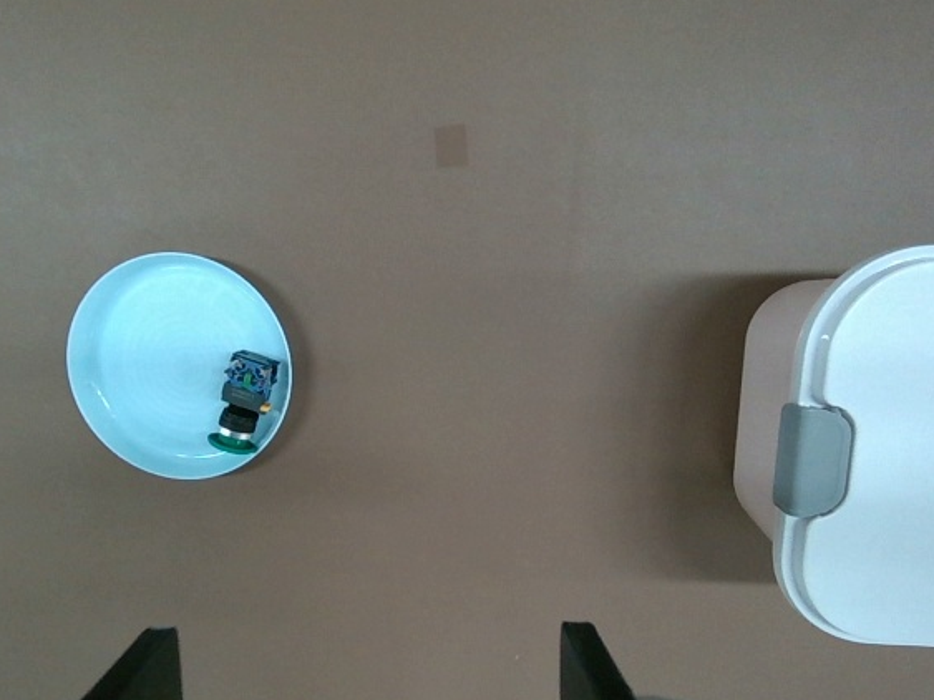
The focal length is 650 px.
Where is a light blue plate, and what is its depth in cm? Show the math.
Position in the image: (156, 329)
Edge pixels: (96, 283), (262, 448)
Apparent size = √((262 − 96)² + (448 − 283)²) = 234 px
Real size ≈ 18.6 cm
Depth = focal length × real size / apparent size = 650 × 18.6 / 234 = 51.7 cm
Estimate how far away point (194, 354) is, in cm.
52.5
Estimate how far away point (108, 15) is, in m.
0.477
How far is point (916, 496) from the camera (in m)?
0.354
